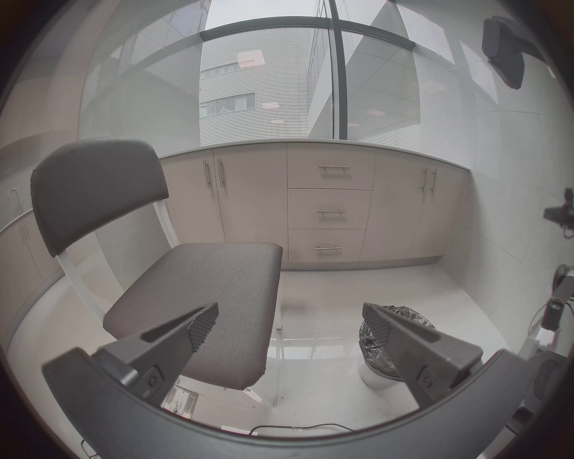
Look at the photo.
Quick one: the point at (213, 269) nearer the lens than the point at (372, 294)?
yes
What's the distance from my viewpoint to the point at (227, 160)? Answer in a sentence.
It's 69.9 centimeters away.
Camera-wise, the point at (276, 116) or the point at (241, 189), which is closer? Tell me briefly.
Looks like the point at (241, 189).
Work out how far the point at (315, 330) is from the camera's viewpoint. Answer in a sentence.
The depth is 62.7 centimeters.
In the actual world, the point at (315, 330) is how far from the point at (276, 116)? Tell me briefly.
Around 144.2 centimeters, point to point.
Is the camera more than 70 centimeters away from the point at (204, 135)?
yes
